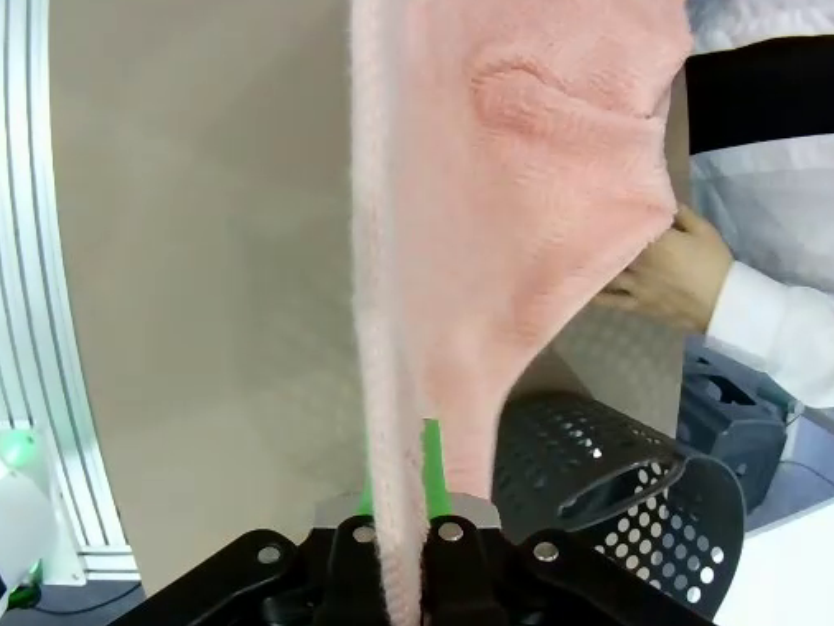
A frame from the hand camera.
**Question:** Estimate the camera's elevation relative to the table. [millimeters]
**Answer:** 509 millimeters

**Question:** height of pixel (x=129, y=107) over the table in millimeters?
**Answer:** 0 millimeters

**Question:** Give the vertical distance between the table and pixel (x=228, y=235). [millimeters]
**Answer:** 0 millimeters

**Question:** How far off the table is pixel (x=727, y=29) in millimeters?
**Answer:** 67 millimeters

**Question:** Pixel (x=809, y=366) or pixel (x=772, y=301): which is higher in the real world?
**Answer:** pixel (x=809, y=366)

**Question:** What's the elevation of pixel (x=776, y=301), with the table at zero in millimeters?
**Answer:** 139 millimeters

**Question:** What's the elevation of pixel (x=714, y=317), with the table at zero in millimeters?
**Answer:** 112 millimeters

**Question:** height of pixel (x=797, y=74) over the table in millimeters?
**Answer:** 150 millimeters

